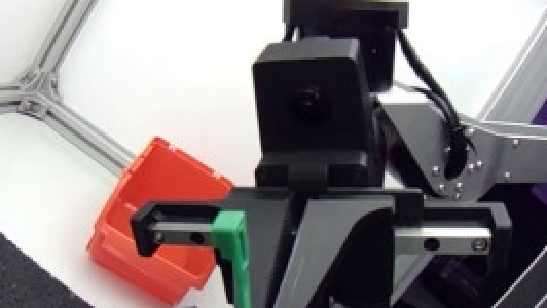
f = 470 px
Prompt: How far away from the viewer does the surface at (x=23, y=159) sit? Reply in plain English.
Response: The z-distance from the camera to the surface at (x=23, y=159) is 62.9 centimeters.

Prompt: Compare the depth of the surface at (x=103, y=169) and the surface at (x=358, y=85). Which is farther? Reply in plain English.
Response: Comparing the surface at (x=103, y=169) with the surface at (x=358, y=85), the object at greater depth is the surface at (x=103, y=169).

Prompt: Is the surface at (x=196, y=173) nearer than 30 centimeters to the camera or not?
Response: no

